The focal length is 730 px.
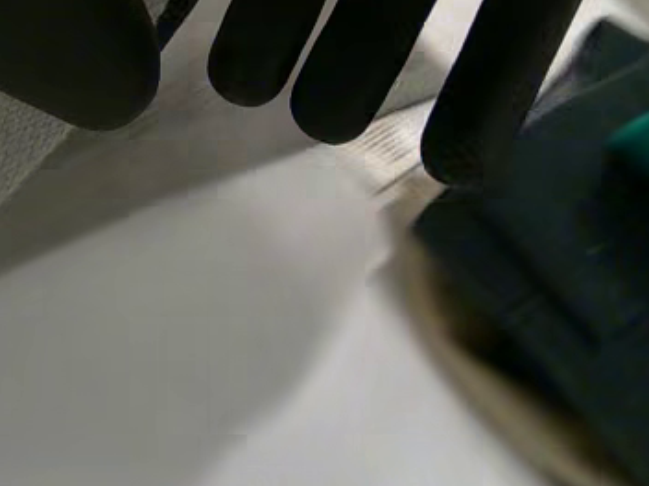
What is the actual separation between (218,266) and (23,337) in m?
0.06

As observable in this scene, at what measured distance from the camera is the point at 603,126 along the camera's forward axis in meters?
0.22

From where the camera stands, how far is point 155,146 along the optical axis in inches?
7.90

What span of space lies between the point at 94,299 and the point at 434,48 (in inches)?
8.59

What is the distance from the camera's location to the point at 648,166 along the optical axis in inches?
7.83

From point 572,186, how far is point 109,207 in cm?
12.1

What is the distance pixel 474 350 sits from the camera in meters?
0.22

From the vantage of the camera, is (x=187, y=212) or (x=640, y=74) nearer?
(x=187, y=212)

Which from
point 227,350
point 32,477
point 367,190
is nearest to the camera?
point 32,477

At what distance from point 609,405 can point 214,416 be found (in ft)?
0.31

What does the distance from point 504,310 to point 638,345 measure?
3.1 cm

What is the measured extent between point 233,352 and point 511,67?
0.345 ft

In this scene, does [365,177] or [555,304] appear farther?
[365,177]

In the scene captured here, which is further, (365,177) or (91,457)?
(365,177)

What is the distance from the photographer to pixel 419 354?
0.22 m

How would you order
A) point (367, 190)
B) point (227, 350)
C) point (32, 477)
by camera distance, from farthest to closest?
point (367, 190)
point (227, 350)
point (32, 477)

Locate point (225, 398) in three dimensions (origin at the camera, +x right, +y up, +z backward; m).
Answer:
(-0.025, -0.038, -0.184)

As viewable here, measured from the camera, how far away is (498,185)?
0.19 meters

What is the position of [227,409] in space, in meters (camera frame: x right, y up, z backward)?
(-0.024, -0.041, -0.183)

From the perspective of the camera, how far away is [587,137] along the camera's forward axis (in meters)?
0.21

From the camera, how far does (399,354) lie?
8.63 inches

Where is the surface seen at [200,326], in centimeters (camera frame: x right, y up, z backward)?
(-3.2, -2.1, -18.8)

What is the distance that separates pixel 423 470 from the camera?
0.678ft
